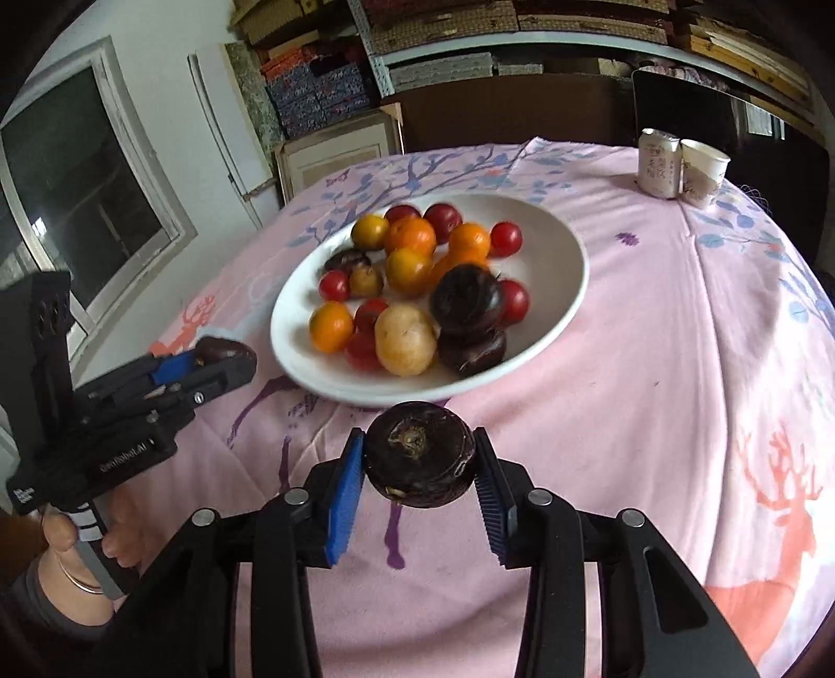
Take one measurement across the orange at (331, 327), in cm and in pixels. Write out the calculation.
Actual size ≈ 3.5 cm
Opposite edges: (311, 342), (350, 314)
Size in pixels = sqrt((350 - 311)^2 + (342 - 314)^2) = 48 px
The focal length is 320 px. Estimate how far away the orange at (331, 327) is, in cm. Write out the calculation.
Distance = focal length * actual size / size in pixels = 320 * 3.5 / 48 = 23.3 cm
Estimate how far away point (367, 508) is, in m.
0.163
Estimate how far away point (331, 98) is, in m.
1.062
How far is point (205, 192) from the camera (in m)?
1.014
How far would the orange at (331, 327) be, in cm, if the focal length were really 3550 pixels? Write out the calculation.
Distance = focal length * actual size / size in pixels = 3550 * 3.5 / 48 = 258.9 cm
